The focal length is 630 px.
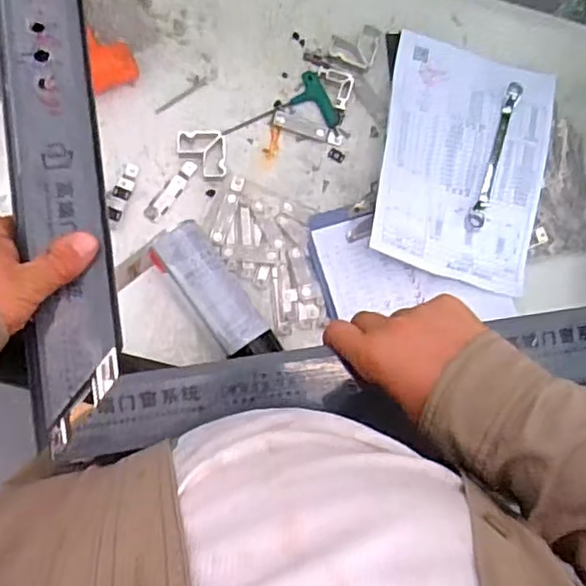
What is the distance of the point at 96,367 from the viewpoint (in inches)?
17.04

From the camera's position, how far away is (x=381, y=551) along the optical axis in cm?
25.2

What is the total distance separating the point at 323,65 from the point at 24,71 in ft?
1.357

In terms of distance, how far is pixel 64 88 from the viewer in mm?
453

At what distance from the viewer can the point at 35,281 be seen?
0.412m

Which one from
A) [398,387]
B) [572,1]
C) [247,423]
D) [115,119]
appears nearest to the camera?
[247,423]

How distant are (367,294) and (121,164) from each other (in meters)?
0.325

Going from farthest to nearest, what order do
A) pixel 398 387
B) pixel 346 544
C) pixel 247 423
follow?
1. pixel 398 387
2. pixel 247 423
3. pixel 346 544

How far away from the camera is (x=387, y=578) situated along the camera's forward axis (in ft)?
0.792

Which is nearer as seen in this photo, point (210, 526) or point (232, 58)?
point (210, 526)

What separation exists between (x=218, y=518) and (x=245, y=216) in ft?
1.691

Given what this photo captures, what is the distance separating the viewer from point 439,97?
0.758 m

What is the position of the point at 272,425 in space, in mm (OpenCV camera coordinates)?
(-12, 74, 352)

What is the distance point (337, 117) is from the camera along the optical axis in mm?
765

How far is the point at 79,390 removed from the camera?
43.8 cm

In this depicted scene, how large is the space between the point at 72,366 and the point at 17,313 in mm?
53

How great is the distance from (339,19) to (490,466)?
592mm

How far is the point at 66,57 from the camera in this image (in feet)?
1.501

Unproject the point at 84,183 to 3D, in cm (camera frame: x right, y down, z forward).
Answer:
(-14.8, -7.8, 44.6)

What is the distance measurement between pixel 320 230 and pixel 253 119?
6.38 inches

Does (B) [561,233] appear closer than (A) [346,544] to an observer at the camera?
No

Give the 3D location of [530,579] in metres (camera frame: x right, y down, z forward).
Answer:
(0.101, 0.121, 0.265)

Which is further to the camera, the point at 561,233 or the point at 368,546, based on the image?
the point at 561,233
